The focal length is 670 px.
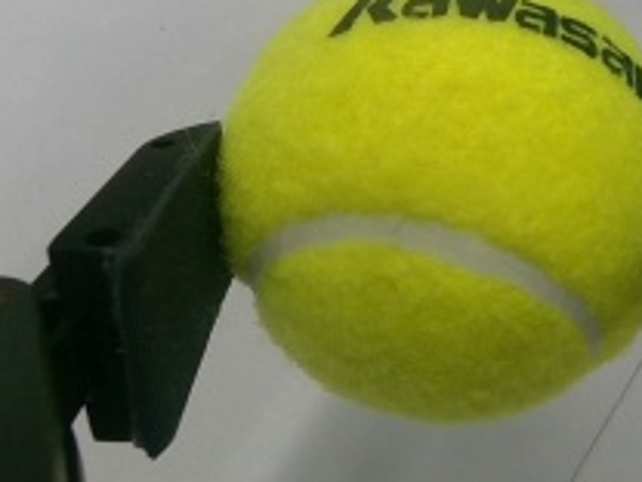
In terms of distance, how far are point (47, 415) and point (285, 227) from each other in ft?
0.129

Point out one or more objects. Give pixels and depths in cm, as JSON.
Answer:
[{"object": "ball", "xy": [452, 193], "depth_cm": 8.0}]

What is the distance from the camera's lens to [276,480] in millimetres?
178

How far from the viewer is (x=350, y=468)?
17.8 centimetres

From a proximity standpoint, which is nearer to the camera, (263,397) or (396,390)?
(396,390)

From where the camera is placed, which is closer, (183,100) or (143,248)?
(143,248)

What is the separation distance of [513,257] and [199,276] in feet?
0.147

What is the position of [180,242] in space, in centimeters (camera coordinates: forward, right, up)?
(9.2, -1.8, 0.0)

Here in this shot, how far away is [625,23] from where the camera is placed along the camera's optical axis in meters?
0.225

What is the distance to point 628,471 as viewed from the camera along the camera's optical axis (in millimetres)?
172

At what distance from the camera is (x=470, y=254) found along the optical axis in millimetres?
82

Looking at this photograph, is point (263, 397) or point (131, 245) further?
point (263, 397)

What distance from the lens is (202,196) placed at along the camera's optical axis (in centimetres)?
10.0

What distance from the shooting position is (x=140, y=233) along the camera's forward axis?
81 millimetres

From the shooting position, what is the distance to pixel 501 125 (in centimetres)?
8.0

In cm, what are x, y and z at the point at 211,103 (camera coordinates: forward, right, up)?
(22.3, -3.5, 4.5)

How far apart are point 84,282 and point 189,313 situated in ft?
0.065

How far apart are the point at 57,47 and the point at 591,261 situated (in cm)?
20.7
